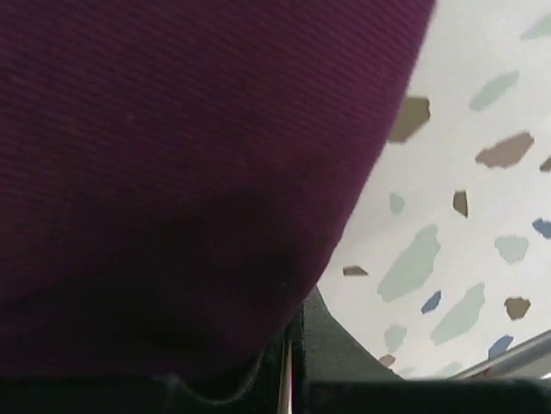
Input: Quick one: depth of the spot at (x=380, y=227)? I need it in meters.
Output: 0.15 m, roughly.
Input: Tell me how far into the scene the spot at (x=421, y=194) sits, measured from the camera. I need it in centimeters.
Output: 14 cm.
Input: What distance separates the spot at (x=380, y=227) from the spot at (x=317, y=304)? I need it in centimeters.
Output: Best guess: 5 cm.
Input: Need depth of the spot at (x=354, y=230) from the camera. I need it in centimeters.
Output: Roughly 15 cm from the viewpoint.
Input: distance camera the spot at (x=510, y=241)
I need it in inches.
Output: I'd say 7 in.
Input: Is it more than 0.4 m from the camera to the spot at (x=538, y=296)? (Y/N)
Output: N
